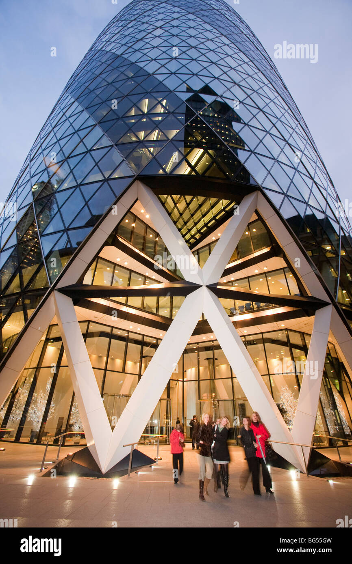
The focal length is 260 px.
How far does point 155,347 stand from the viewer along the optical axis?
2030 cm

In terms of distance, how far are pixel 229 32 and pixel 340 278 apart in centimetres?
2412

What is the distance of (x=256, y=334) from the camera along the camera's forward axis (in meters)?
19.4

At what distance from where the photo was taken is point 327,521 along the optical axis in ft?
14.9

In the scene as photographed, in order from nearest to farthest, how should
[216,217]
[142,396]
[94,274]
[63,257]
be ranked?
[142,396], [63,257], [94,274], [216,217]

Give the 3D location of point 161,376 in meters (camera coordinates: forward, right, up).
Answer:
(9.65, -0.56, -3.57)

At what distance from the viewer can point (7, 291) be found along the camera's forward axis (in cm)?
1185

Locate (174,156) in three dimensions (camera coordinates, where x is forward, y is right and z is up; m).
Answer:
(13.15, -0.05, 6.47)

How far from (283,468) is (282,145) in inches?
670

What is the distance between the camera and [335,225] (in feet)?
51.3

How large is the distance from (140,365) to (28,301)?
1023 centimetres

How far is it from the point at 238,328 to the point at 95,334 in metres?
9.89

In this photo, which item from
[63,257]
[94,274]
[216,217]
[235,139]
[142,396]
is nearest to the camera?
[142,396]

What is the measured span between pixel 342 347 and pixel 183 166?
12.0 meters

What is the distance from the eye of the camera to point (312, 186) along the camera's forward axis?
15977 millimetres

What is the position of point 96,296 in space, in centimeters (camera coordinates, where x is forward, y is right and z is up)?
(1135, -353, -64)

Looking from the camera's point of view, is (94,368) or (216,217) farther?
(216,217)

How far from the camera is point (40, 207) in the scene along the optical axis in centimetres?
1385

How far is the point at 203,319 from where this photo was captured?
764 inches

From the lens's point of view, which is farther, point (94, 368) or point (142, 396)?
point (94, 368)

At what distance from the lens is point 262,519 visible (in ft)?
15.0

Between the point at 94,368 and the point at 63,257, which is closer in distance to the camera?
the point at 63,257

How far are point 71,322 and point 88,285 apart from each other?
166 centimetres
